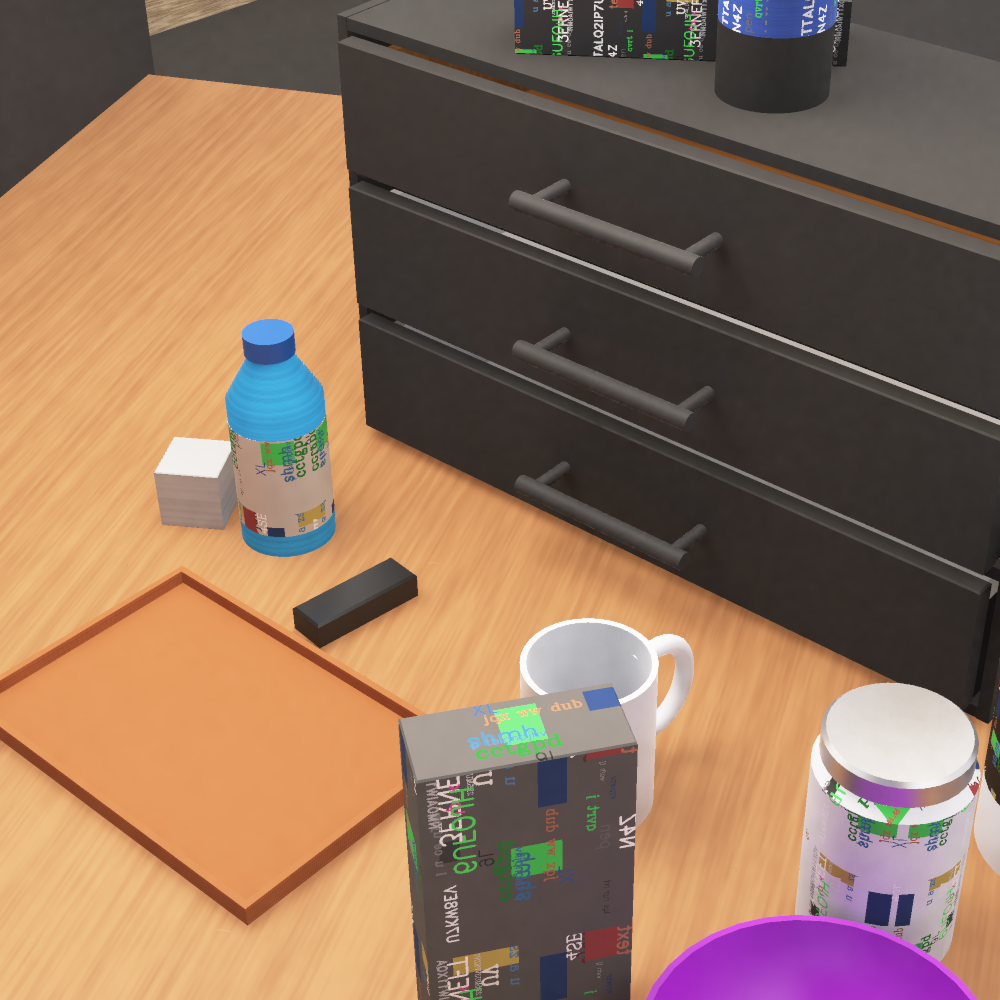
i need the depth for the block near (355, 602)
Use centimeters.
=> 104.7
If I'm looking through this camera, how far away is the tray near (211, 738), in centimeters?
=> 97.8
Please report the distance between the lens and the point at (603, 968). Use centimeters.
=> 79.2
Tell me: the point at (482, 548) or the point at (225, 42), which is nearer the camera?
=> point at (482, 548)
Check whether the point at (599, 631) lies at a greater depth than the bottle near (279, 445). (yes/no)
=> No.
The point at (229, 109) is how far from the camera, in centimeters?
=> 166.4
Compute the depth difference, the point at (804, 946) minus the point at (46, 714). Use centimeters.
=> -18.1
